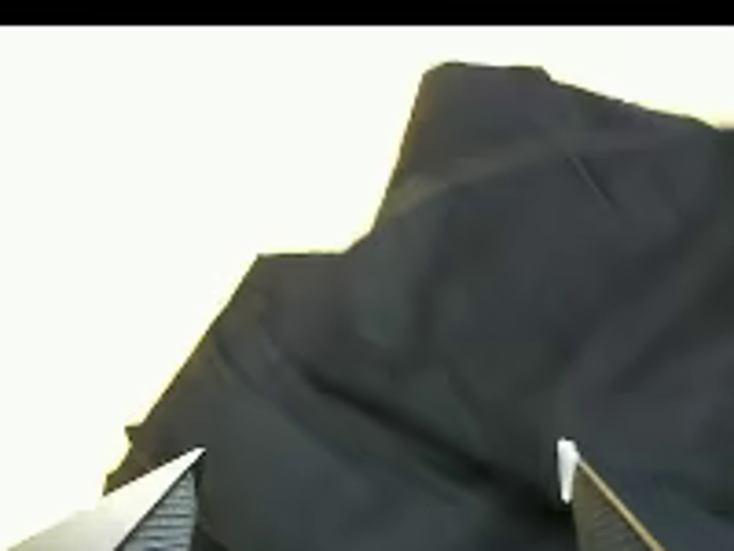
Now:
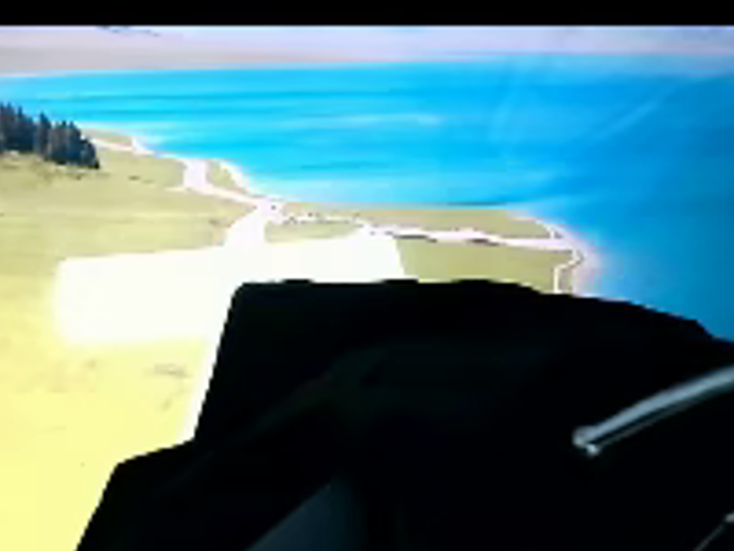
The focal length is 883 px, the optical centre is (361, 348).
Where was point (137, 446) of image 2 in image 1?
[283, 227]
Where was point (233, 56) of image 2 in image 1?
out of view
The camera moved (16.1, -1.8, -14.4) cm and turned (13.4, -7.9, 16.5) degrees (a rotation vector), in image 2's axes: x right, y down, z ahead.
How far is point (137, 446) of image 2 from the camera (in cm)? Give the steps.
Match in image 1: (283, 227)
Lens distortion: small
Without the rotation = (283, 227) rotated by (-13.4, 7.9, -16.5) degrees = (403, 442)
Parallax in x = 403 - 137 = 266 px
Pixels from centre = 403 - 361 = 42 px
Depth = (focal length · move right - pixels from centre · move ahead) / parallax = (883 · 16.1 - 42 · (-14.4)) / 266 = (14216.3 - (-604.8)) / 266 = 14821.1 / 266 = 55.7 cm
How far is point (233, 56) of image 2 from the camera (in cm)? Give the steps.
Match in image 1: out of view, so can't triangulate
Depth ≈ 66.5 cm
